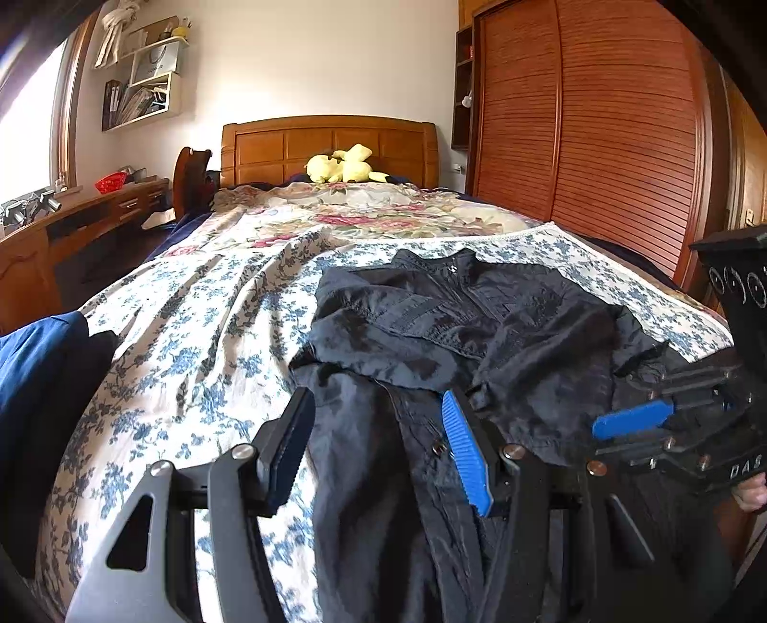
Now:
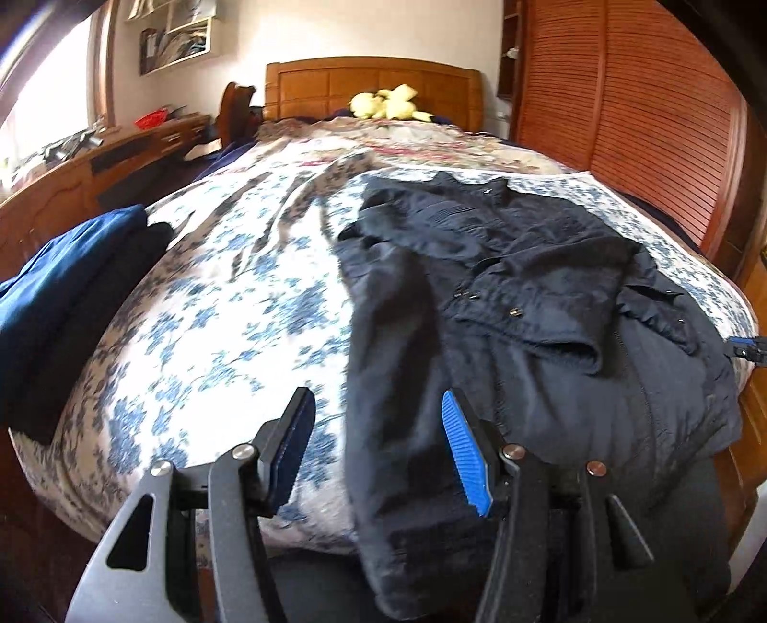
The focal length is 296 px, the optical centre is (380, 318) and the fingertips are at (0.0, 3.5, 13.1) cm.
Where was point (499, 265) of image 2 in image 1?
[481, 395]
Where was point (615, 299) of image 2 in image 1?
[611, 406]
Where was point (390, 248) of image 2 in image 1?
[352, 380]
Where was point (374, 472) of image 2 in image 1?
out of view
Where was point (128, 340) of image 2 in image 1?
[81, 490]
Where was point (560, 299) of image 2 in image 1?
[556, 439]
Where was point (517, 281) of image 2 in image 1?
[504, 417]
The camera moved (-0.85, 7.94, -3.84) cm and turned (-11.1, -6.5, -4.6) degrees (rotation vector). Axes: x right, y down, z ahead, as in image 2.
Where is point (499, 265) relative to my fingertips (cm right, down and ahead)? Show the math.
In image 1: (481, 395)
Lens distortion: too large to triangulate
Estimated depth ≈ 27.0 cm
Right of the camera ≈ 11.7 cm
Down from the camera ≈ -5.3 cm
From the fingertips = (right, down, depth) − fingertips = (11.7, -5.3, 27.0) − (0.0, 3.5, 13.1) = (11.7, -8.8, 13.9) cm
Between the fingers? no
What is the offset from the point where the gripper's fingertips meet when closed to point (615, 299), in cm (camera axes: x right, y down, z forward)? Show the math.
In image 1: (611, 406)
Lens distortion: too large to triangulate
Estimated depth ≈ 22.8 cm
Right of the camera ≈ 23.7 cm
Down from the camera ≈ -2.0 cm
From the fingertips = (right, down, depth) − fingertips = (23.7, -2.0, 22.8) − (0.0, 3.5, 13.1) = (23.7, -5.5, 9.7) cm
Between the fingers? no
